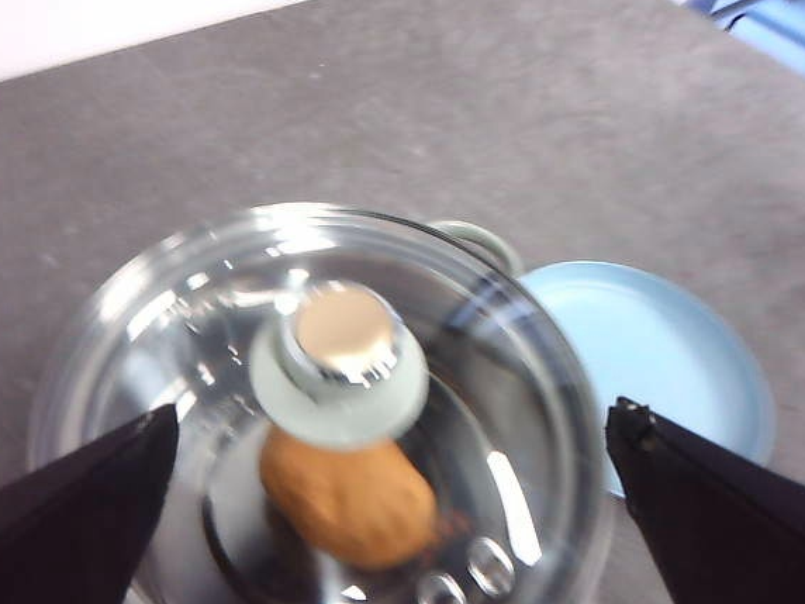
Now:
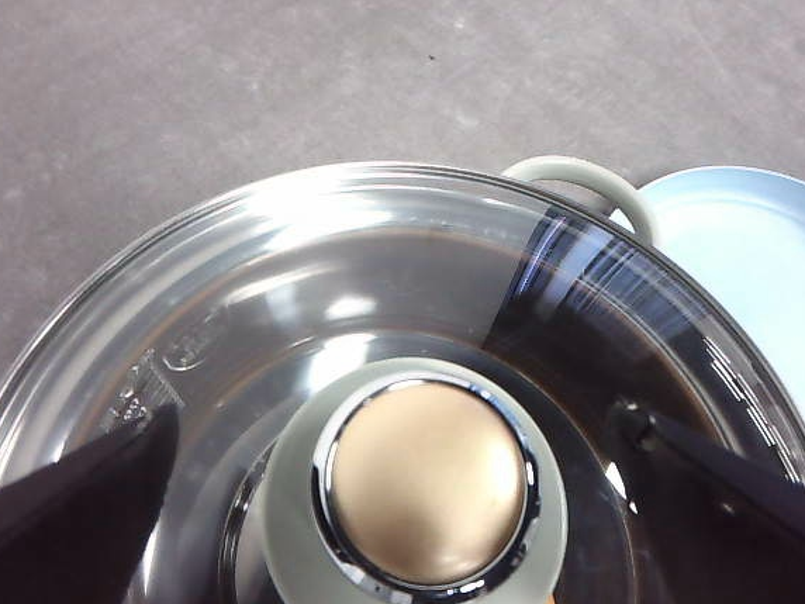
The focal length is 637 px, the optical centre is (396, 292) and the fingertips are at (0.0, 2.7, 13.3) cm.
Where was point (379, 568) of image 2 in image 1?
[319, 365]
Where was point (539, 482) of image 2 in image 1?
[403, 346]
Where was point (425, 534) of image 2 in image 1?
[341, 349]
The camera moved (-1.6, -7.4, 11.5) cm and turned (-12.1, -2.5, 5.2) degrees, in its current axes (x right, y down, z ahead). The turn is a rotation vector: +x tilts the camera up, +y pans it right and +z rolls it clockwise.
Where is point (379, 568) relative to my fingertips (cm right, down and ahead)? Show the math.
Same point in image 1: (319, 365)
Lens distortion: small
Corrected for the turn = (319, 365) rotated by (12.1, 2.5, -5.2) degrees = (348, 235)
Parallax in y = 235 - 568 = -333 px
Pixels from centre = 235 - 292 = -57 px
Depth = (focal length * move down - pixels from centre * move ahead) / parallax = (637 * (-7.4) - (-57) * 11.5) / (-333) = (-4713.8 - (-655.5)) / (-333) = -4058.3 / (-333) = 12.2 cm
Right of the camera = (x - centre x) * depth / focal length = (379 - 396) * 12.2 / 637 = -0.3 cm
Down from the camera = (y - centre y) * depth / focal length = (568 - 292) * 12.2 / 637 = 5.3 cm
Offset = (right, down, depth) - fingertips = (-0.3, 5.3, 12.2) - (0.0, 2.7, 13.3) = (-0.3, 2.6, -1.1) cm
Would the fingertips close on that exact spot? no
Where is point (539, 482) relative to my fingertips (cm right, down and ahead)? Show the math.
Same point in image 1: (403, 346)
Lens distortion: small
Corrected for the turn = (403, 346) rotated by (12.1, 2.5, -5.2) degrees = (430, 209)
Parallax in y = 209 - 482 = -273 px
Pixels from centre = 209 - 292 = -83 px
Depth = (focal length * move down - pixels from centre * move ahead) / parallax = (637 * (-7.4) - (-83) * 11.5) / (-273) = (-4713.8 - (-954.5)) / (-273) = -3759.3 / (-273) = 13.8 cm
Right of the camera = (x - centre x) * depth / focal length = (539 - 396) * 13.8 / 637 = 3.1 cm
Down from the camera = (y - centre y) * depth / focal length = (482 - 292) * 13.8 / 637 = 4.1 cm
Offset = (right, down, depth) - fingertips = (3.1, 4.1, 13.8) - (0.0, 2.7, 13.3) = (3.1, 1.4, 0.5) cm
Would the fingertips close on that exact spot? maybe
